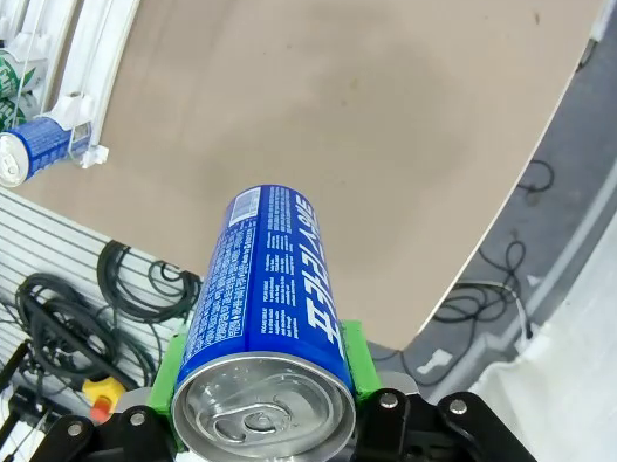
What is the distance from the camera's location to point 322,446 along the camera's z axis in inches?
4.33

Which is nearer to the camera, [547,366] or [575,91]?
[575,91]

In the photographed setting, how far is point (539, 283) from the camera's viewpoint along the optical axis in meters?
1.63

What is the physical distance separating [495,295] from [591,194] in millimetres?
589

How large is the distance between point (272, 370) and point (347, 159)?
38.2cm

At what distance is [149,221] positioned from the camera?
494 mm

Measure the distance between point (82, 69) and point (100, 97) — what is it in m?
0.04

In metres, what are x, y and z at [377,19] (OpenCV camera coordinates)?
(0.072, -0.220, 0.401)

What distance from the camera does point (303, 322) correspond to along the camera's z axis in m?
0.12

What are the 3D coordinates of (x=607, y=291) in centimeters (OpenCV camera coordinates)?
(113.8, 22.8, 133.0)

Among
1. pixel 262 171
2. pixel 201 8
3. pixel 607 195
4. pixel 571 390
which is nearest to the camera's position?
pixel 201 8

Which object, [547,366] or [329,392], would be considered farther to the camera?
[547,366]

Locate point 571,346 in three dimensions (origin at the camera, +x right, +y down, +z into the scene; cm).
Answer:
(102.5, 44.6, 139.0)

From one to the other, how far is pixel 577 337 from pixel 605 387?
293 mm

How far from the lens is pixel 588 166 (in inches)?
55.90

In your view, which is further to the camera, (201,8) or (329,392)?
(201,8)

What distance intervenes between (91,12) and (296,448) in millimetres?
470

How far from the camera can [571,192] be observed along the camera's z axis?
1.46 m

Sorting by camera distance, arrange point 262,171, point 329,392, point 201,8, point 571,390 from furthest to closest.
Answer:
point 571,390
point 262,171
point 201,8
point 329,392

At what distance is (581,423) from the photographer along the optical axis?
1141mm

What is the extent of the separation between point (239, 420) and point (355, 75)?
15.39 inches

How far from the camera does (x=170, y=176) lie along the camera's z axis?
471 millimetres

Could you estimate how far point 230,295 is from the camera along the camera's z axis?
0.406ft
